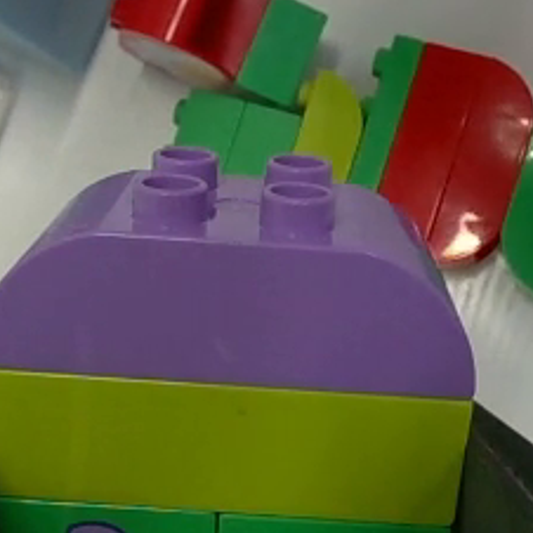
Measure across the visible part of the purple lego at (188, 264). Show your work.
Physical span ≈ 5.0 cm
Edges: (25, 254), (439, 281)
Apparent span = √((439 − 25)² + (281 − 254)²) = 415 px
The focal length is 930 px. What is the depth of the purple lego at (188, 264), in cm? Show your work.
Depth = focal length × physical span ÷ apparent span = 930 × 5.0 ÷ 415 = 11.2 cm
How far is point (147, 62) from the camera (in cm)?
32.2
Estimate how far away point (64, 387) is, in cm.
11.5
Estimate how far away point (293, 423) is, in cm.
11.6
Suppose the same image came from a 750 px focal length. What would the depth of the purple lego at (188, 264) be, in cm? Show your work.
Depth = focal length × physical span ÷ apparent span = 750 × 5.0 ÷ 415 = 9.0 cm
